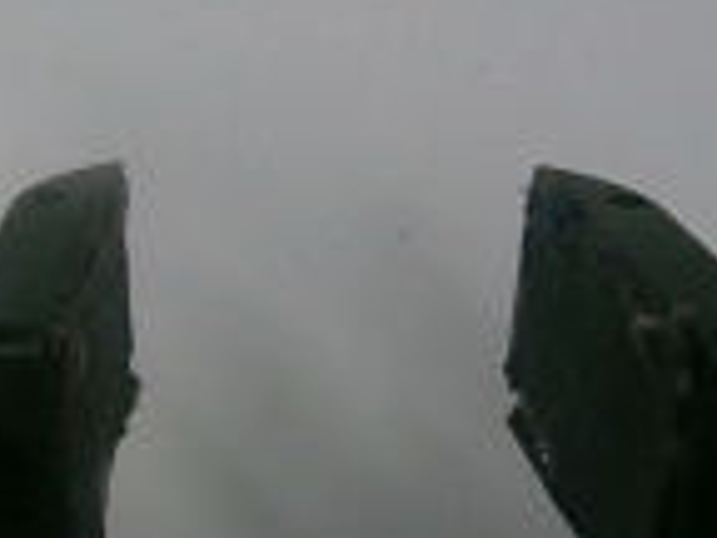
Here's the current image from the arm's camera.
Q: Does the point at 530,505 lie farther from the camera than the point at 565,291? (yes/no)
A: Yes.
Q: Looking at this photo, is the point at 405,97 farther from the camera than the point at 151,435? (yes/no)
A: Yes.
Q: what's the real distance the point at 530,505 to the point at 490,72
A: Roughly 7.6 cm.
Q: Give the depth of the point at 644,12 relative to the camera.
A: Roughly 19.7 cm.
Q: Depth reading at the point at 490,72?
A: Roughly 18.9 cm.
